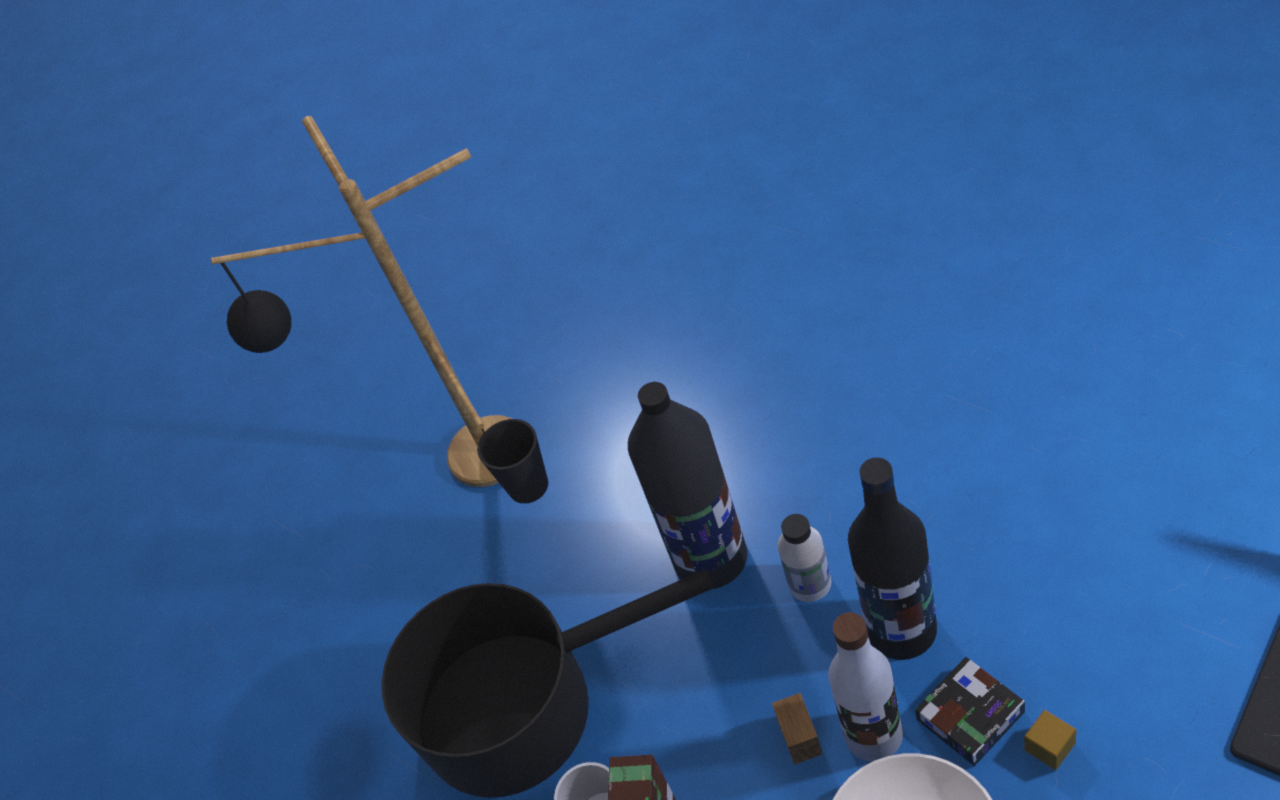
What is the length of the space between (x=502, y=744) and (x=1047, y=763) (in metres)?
0.541

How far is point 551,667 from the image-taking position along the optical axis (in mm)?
1562

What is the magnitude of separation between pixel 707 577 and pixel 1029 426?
0.455 metres

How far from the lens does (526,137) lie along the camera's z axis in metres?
2.147

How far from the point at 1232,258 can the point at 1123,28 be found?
466 mm

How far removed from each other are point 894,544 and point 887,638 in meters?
0.168

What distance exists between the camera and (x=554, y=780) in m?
1.482

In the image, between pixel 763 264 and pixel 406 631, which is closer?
pixel 406 631

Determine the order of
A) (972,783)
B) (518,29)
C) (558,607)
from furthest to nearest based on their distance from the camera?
(518,29)
(558,607)
(972,783)

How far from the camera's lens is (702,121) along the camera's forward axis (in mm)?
2078

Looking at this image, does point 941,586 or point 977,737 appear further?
point 941,586

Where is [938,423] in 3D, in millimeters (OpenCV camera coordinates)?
(355, 28, 1651)

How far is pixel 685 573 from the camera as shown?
1.568 meters

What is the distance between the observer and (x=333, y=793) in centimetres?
153.2

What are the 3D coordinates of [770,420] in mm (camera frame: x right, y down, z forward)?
(161, 25, 1710)

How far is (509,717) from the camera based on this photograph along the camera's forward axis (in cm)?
153.6

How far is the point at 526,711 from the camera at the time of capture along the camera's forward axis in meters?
1.536

